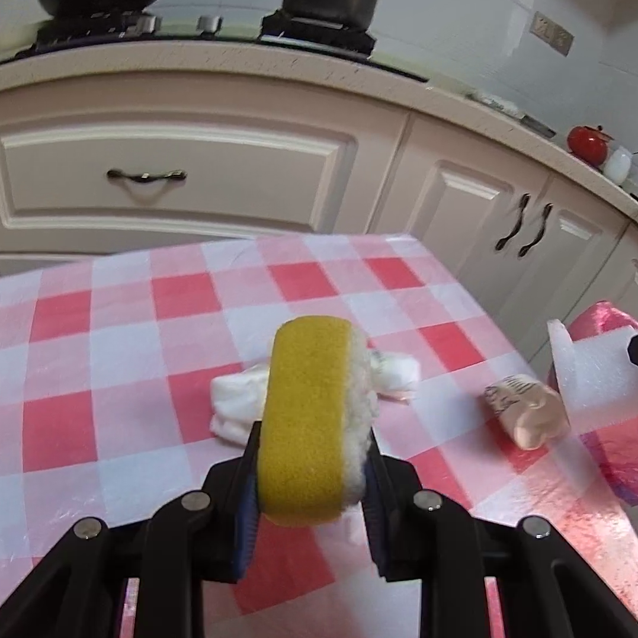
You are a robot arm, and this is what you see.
Length of the straight line joining the red-and-white checked table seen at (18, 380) and the yellow sponge seen at (311, 422)?
Answer:
~24.6 cm
Please tell me how long the yellow sponge is.
Answer:
~6.5 cm
Grasp planning: width of the yellow sponge?
Answer:
~3.3 cm
I'm trying to figure out if the yellow sponge or the red-and-white checked table is closer to the camera. Which?
Answer:
the yellow sponge
